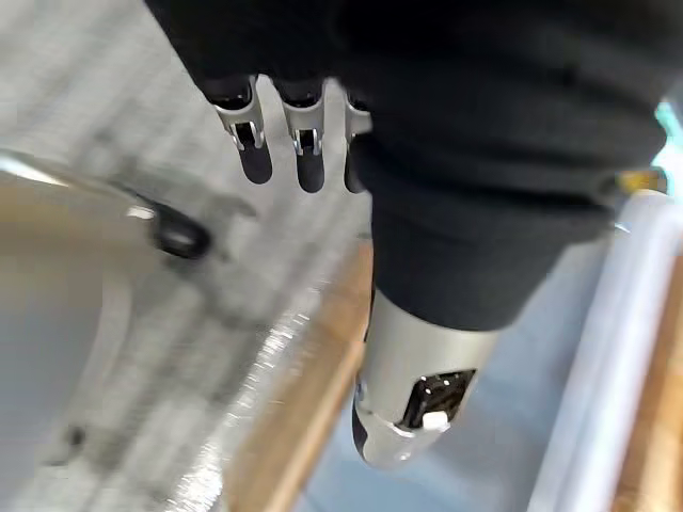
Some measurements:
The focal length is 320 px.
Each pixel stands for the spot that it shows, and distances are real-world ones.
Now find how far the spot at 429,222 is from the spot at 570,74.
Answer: 3.0 centimeters
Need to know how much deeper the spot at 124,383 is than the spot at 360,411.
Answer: 36.9 centimeters
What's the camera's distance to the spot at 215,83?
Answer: 10.3 centimeters
